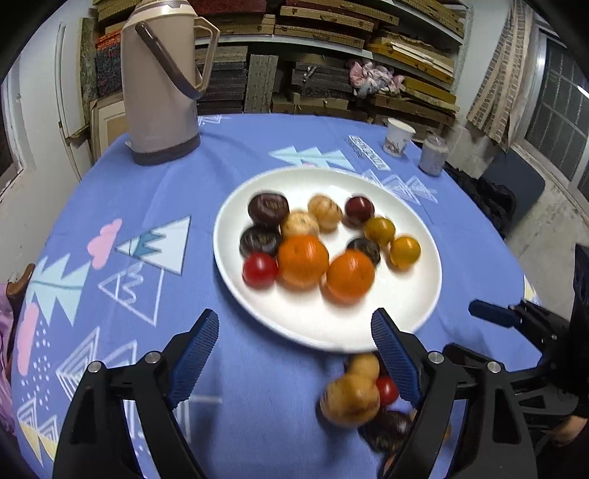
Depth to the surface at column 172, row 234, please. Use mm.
Roughly 252 mm.
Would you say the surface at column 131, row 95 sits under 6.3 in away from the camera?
nope
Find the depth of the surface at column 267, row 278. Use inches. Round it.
8 in, roughly.
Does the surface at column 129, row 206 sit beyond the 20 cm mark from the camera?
yep
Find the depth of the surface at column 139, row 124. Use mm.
The camera is 298 mm from the surface at column 139, row 124.
